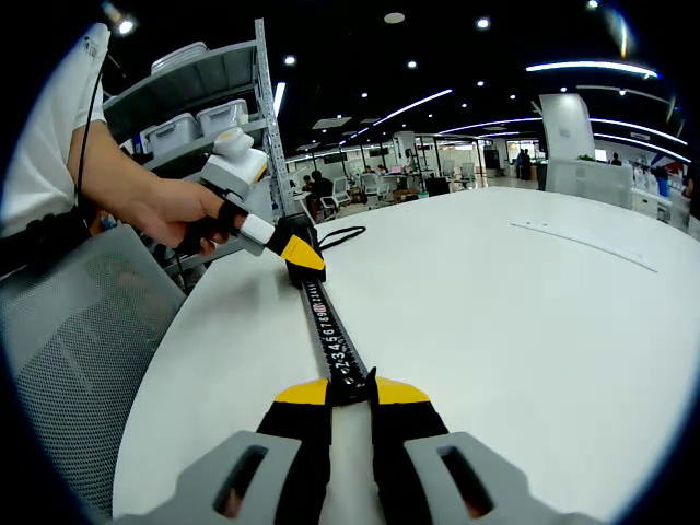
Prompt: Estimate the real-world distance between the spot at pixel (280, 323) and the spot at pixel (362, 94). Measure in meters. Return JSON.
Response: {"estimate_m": 4.952}

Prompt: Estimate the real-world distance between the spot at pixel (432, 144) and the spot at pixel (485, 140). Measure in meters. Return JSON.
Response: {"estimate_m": 1.649}

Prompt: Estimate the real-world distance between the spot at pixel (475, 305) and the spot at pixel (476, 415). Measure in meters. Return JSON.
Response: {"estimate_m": 0.102}

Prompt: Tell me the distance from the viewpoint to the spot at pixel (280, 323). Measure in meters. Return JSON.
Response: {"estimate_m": 0.210}

